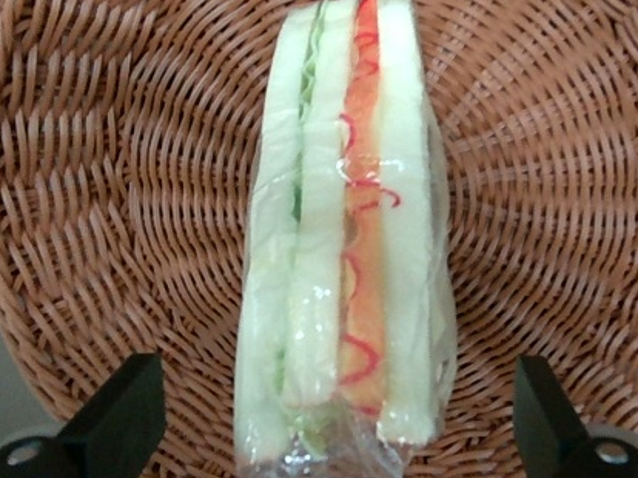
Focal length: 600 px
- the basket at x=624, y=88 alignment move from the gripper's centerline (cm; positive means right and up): +10, +7
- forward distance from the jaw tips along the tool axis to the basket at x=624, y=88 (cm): 7
